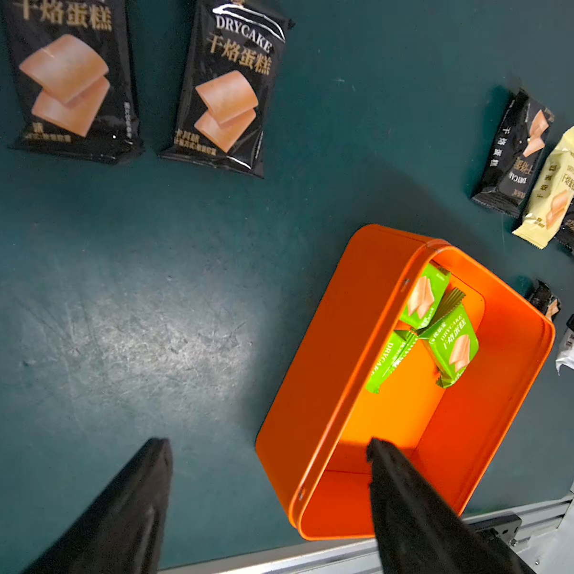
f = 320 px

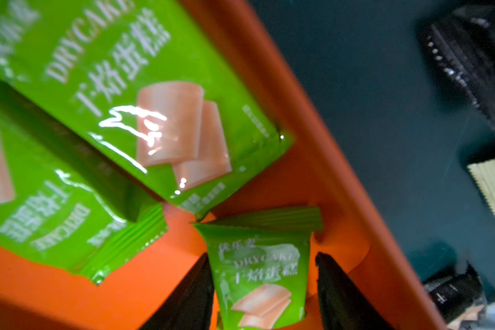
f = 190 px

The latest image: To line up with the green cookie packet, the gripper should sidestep left.
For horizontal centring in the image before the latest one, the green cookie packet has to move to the left.
